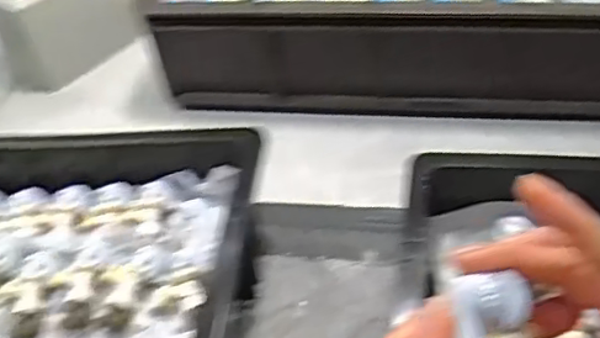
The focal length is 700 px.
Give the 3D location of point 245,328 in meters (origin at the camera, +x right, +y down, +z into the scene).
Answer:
(-0.036, 0.110, 0.498)

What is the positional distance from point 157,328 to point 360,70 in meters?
0.31

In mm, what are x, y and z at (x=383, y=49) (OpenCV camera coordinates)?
(79, -111, 647)

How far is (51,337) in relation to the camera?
48.2cm

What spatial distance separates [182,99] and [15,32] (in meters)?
0.17

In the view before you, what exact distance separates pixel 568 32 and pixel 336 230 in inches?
10.00

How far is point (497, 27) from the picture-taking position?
1.973 ft

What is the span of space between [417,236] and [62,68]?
44.8cm

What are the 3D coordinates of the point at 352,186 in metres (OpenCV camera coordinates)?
(0.047, 0.015, 0.599)

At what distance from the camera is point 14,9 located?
68.6 centimetres

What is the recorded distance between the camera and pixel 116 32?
30.13 inches

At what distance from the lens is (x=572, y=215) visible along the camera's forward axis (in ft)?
0.83

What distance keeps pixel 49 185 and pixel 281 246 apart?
177mm

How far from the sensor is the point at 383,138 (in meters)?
0.67

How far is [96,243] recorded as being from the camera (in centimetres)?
50.8

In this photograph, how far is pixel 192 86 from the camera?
68.2 centimetres

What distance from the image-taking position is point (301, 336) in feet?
1.63
